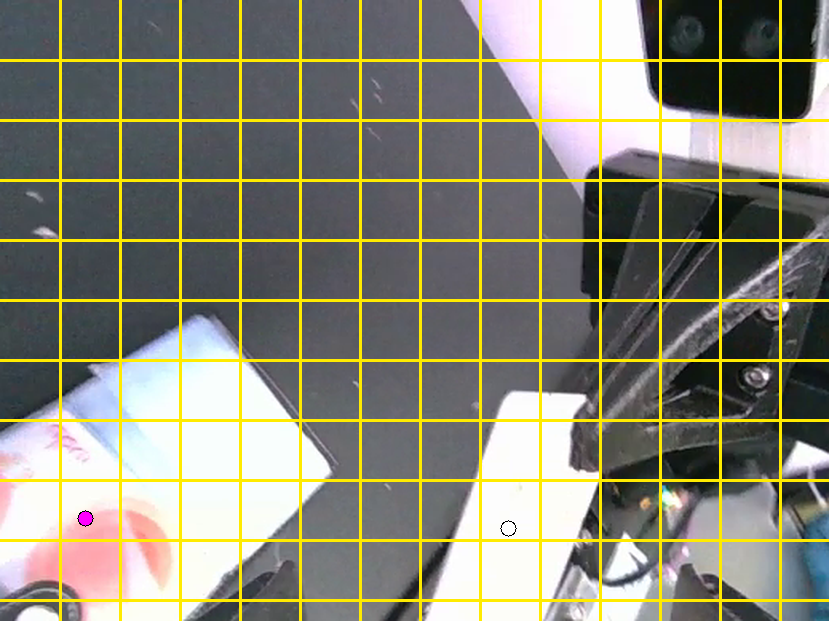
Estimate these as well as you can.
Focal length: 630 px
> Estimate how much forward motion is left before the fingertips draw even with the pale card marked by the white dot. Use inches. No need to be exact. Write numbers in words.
one inch
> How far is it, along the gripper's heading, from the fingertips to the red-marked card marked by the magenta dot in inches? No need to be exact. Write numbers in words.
four inches
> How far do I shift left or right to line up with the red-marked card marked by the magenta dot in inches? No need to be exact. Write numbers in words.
left by six inches
